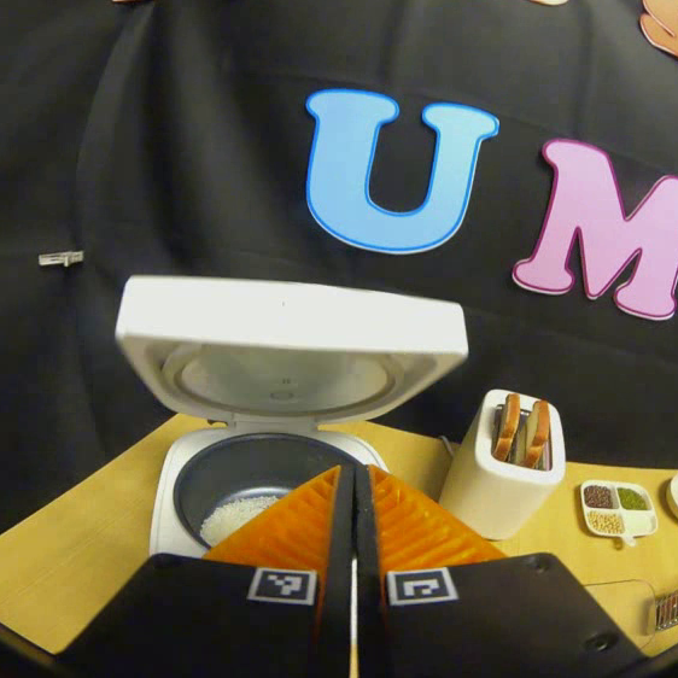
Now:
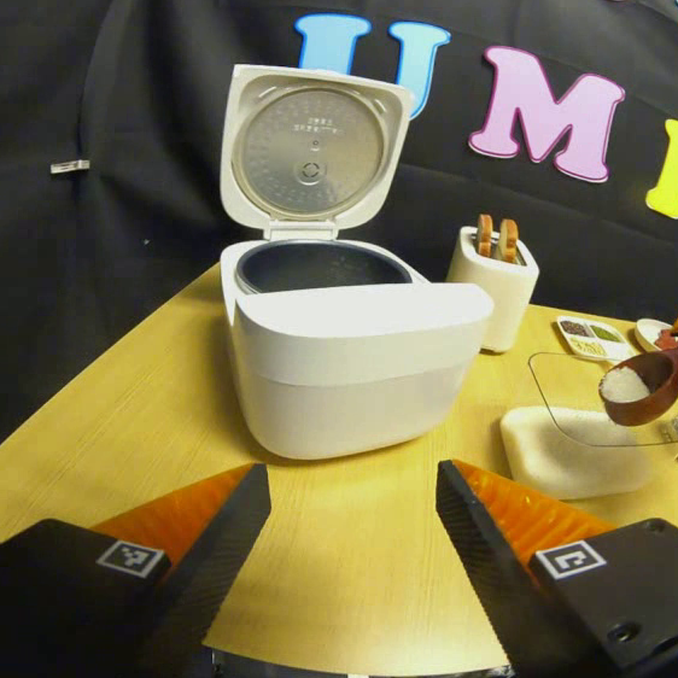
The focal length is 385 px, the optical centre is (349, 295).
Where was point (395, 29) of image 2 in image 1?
[429, 114]
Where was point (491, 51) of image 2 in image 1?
[551, 146]
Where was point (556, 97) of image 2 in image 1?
[627, 210]
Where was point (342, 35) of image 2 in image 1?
[362, 121]
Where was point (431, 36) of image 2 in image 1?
[474, 125]
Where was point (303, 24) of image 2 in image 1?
[316, 103]
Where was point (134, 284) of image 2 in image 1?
[129, 385]
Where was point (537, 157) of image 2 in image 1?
[594, 292]
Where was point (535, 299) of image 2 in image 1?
[565, 450]
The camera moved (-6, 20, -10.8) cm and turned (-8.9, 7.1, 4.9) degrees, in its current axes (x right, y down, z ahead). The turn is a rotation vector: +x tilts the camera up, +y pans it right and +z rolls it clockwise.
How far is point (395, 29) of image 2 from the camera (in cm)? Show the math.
Same point in image 1: (429, 114)
Lens distortion: too large to triangulate
Estimated depth ≈ 61.9 cm
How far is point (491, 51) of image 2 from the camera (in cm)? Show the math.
Same point in image 1: (551, 146)
Lens distortion: too large to triangulate
Estimated depth ≈ 61.1 cm
